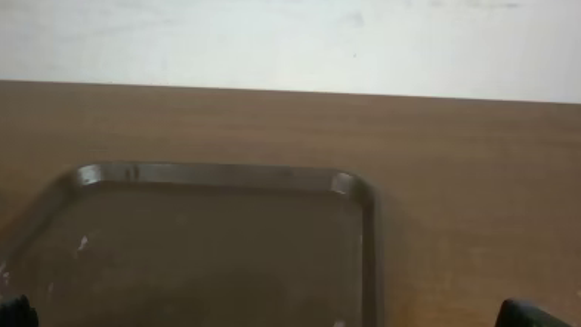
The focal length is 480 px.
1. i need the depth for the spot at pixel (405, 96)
62.1 cm
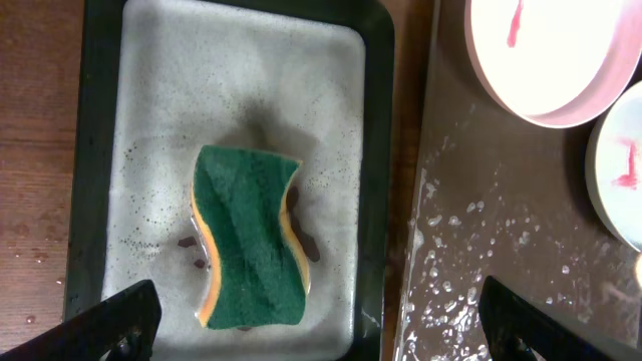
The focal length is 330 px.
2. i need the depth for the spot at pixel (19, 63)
20.5 cm
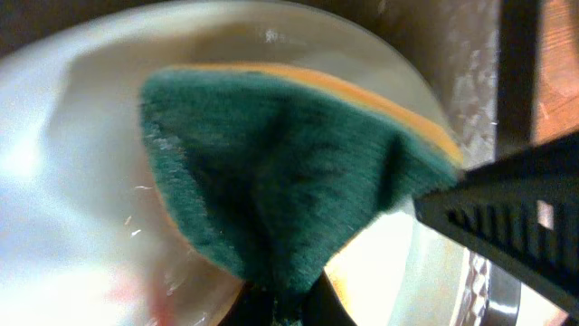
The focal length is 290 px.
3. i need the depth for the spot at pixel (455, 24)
14.7 cm
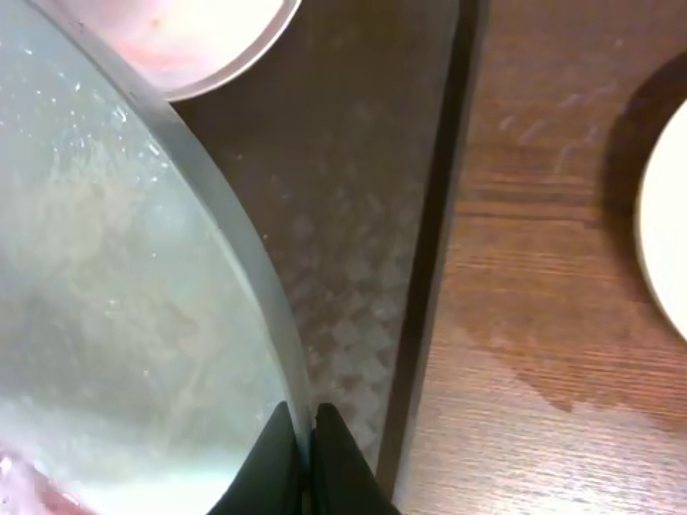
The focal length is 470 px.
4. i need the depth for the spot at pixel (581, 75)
27.7 cm
